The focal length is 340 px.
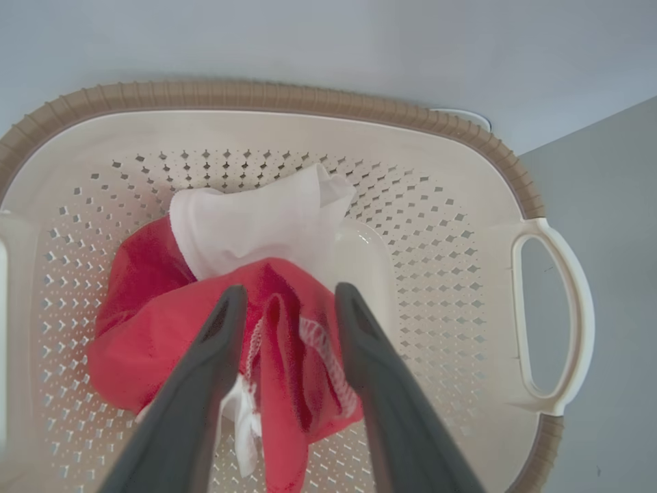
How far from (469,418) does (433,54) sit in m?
0.21

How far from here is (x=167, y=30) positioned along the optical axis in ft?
0.49

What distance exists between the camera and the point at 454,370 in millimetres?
209

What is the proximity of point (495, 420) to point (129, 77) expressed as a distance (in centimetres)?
27.3

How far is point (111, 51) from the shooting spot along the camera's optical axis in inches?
6.05

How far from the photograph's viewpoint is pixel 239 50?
16.9cm

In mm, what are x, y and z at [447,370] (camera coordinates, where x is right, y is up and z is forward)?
(75, -79, 213)

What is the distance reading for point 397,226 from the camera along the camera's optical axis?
24.9cm

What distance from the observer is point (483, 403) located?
19.0 centimetres

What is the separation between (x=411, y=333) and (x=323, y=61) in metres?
0.18

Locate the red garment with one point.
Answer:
[146, 329]

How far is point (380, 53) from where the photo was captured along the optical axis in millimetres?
187

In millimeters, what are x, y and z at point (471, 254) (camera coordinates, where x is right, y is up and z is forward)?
(86, -5, 209)

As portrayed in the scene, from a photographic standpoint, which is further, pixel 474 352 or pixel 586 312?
pixel 474 352

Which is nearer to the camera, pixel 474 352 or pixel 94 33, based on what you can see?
pixel 94 33

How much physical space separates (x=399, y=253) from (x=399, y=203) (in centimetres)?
3.7

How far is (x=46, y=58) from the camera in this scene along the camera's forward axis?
149 mm
